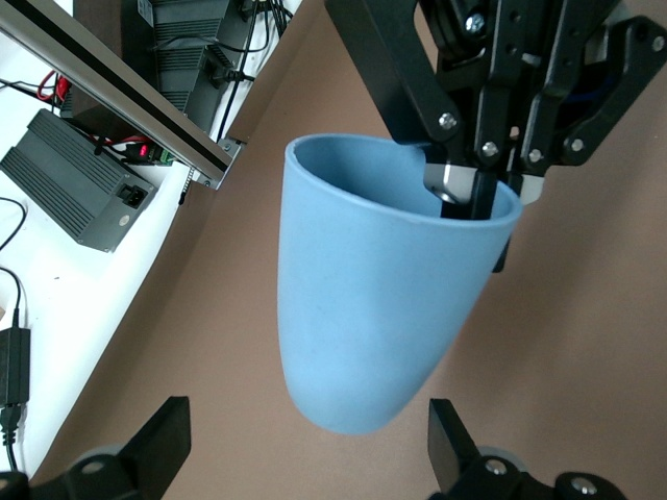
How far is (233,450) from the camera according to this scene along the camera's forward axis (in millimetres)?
438

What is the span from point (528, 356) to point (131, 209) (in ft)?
1.758

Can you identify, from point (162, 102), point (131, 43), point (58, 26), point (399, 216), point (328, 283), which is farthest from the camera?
point (131, 43)

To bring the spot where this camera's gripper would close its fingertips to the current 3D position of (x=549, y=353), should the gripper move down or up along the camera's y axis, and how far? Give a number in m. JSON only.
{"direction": "down", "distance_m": 0.029}

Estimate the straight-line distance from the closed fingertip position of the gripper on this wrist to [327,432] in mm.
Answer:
276

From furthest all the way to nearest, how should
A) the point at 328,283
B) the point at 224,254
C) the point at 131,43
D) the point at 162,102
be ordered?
the point at 131,43, the point at 224,254, the point at 162,102, the point at 328,283

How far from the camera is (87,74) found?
1.190 feet

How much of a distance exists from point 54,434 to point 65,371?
0.260 ft

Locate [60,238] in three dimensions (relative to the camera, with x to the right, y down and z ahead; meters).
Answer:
(-0.421, -0.025, 0.611)

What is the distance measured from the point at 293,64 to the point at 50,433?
58.8 centimetres

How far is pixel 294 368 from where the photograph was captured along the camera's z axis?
19.6cm

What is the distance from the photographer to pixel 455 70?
17.6 centimetres

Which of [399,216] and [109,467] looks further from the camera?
[399,216]

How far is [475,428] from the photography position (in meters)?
0.373

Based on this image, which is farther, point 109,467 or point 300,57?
point 300,57

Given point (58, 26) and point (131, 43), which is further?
point (131, 43)

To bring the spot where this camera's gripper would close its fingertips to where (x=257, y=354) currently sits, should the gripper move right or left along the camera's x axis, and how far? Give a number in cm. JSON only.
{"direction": "left", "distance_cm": 7.9}

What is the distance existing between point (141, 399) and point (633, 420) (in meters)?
0.513

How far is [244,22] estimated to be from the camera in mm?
607

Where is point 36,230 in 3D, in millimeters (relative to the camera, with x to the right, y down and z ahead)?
(-473, -37, 631)

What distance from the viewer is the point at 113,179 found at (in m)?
0.554

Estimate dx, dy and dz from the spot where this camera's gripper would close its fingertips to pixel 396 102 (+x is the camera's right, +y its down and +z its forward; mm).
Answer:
(35, -124, 1)

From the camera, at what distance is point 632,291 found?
36.1cm

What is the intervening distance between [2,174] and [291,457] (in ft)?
2.269

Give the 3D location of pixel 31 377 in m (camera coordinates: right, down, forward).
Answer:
(-0.426, 0.172, 0.559)

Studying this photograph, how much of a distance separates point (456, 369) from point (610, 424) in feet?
0.431

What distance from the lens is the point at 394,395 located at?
0.619 ft
